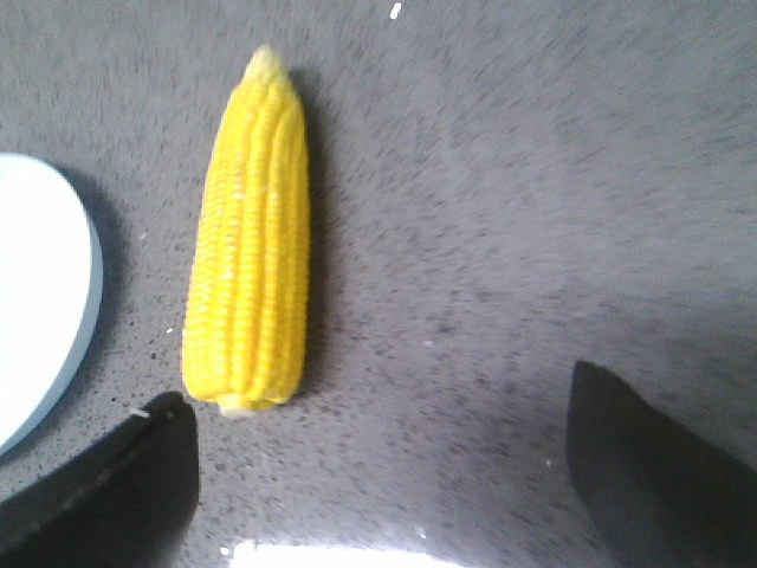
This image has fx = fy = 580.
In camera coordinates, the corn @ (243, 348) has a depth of 22.5 cm.
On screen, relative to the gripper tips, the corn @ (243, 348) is higher.
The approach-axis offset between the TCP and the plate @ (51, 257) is 20.8 cm.
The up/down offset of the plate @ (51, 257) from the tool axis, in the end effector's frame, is 3.6 cm down.
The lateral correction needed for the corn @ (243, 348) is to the left.
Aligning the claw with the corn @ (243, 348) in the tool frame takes 5.5 cm left and 3.6 cm down.
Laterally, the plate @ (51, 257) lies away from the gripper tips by 18.3 cm left.
